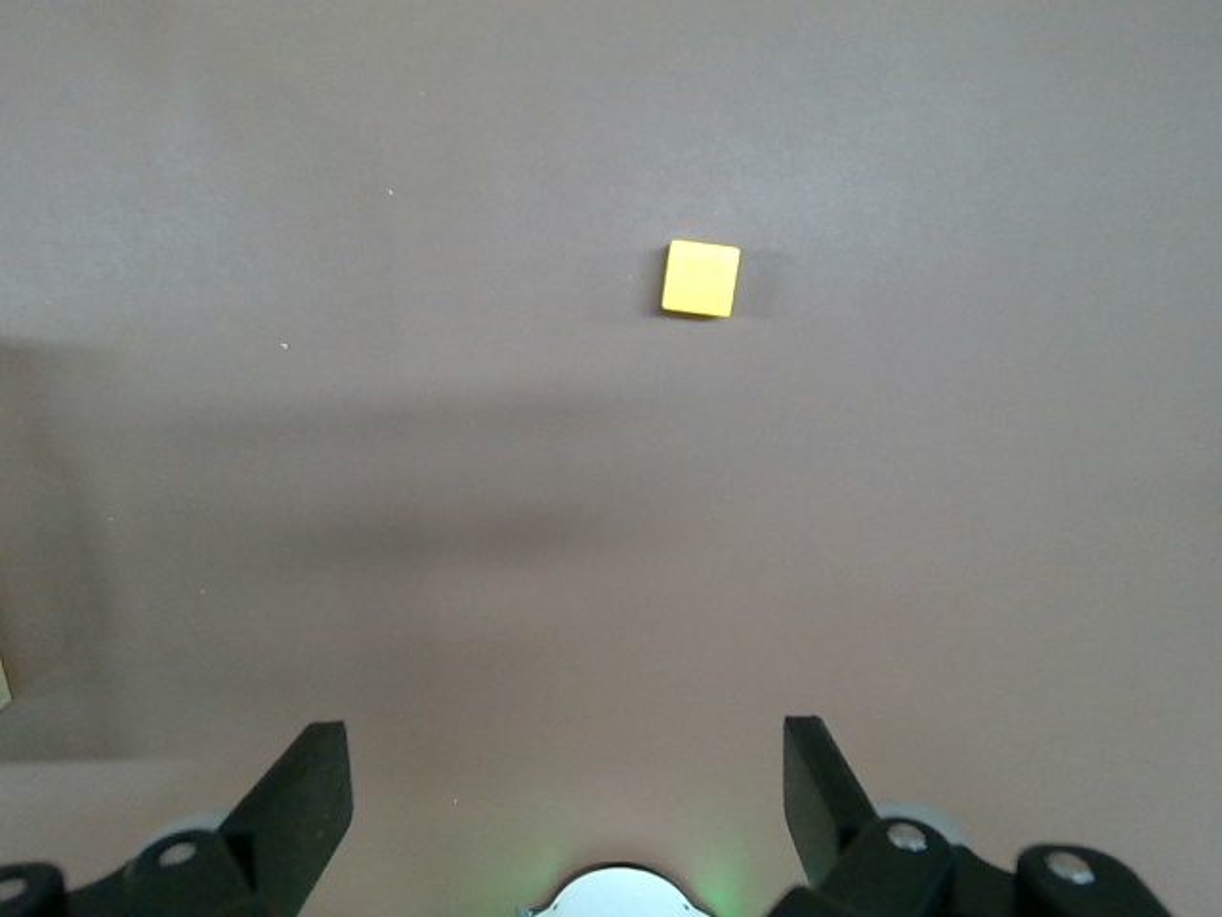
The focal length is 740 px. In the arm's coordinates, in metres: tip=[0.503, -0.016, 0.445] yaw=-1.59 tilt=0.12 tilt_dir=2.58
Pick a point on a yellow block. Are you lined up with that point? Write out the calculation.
Yellow block: at (701, 268)
Going straight down, the gripper lands at: (632, 412)
Gap right in the picture ~ 0.053 m
Gap up in the picture ~ 0.112 m
Picture right, in the arm's axes = (cos(yaw), sin(yaw)) = (cos(-1.59), sin(-1.59)) = (-0.019, -1.000)
Picture up, in the arm's axes = (-sin(yaw), cos(yaw)) = (1.000, -0.019)
Move = gap right * picture right + gap up * picture up = 0.053 * (-0.019, -1.000) + 0.112 * (1.000, -0.019) = (0.111, -0.055) m
Goal = tip + move = (0.503, -0.016) + (0.111, -0.055) = (0.614, -0.071) m
Length of the move = sqrt(0.111**2 + (-0.055)**2) = 0.124 m
Lined up (within 0.02 m)? 0.124 >= 0.02, so no
